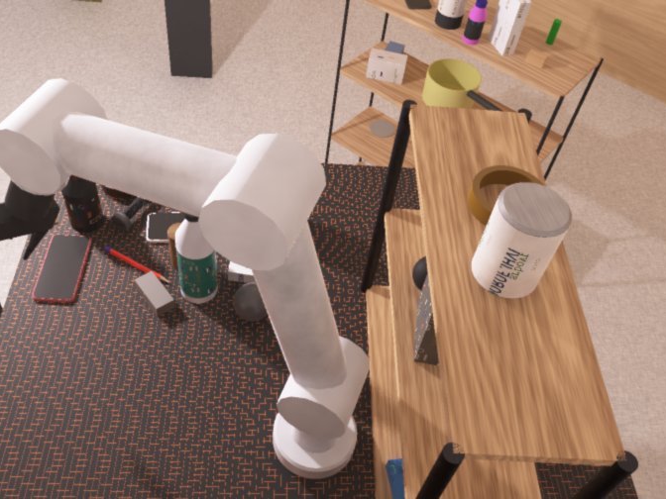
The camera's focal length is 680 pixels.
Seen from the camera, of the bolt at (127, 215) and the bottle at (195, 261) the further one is the bolt.
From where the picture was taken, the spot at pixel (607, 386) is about 89 inches away.
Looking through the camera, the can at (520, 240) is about 26 inches away.
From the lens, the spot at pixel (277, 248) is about 26 inches away.
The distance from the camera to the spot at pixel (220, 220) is 26 inches.
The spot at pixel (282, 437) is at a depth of 40 inches.
